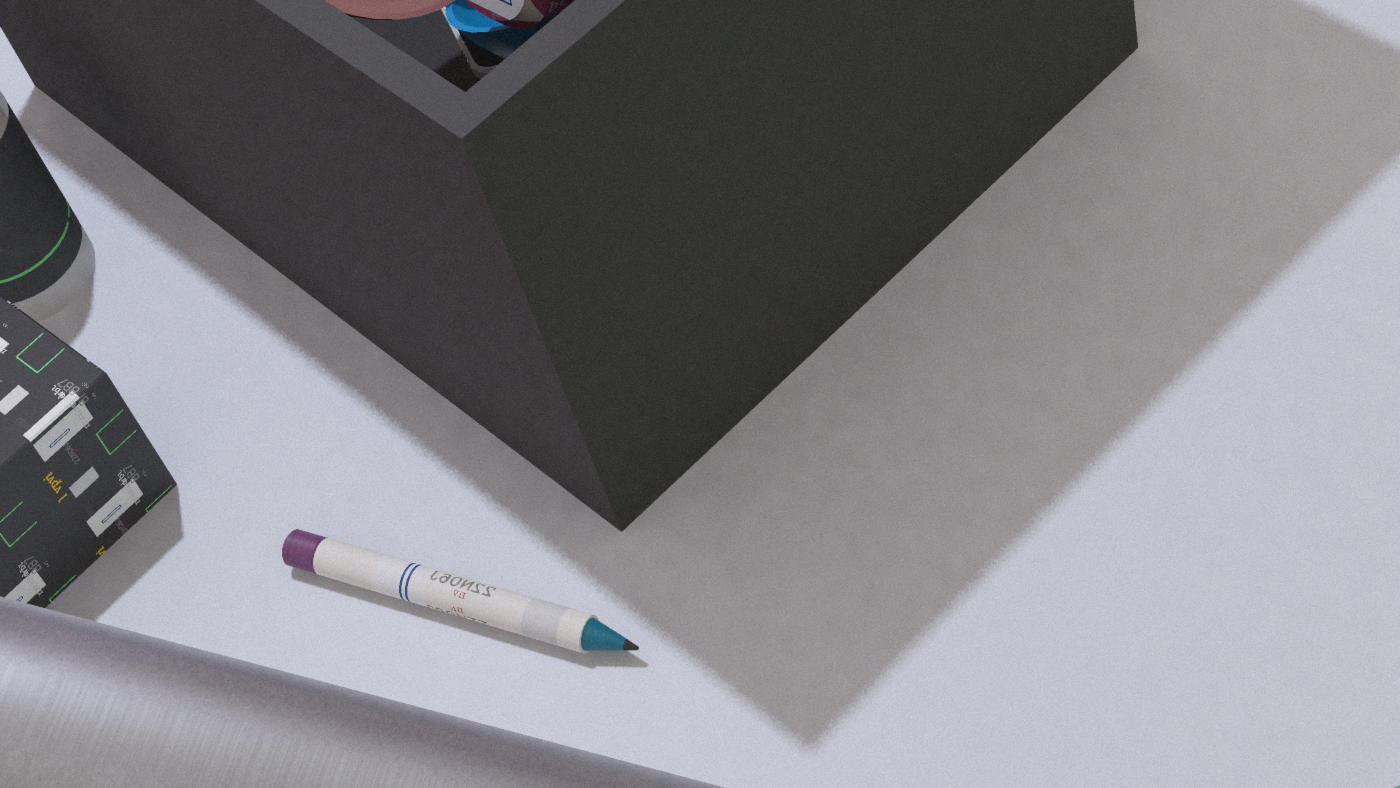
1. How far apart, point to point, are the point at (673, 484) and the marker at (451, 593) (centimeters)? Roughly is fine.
9 centimeters
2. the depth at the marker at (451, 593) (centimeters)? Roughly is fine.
95 centimeters
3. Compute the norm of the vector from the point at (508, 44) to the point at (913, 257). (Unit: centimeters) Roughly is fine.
18 centimeters
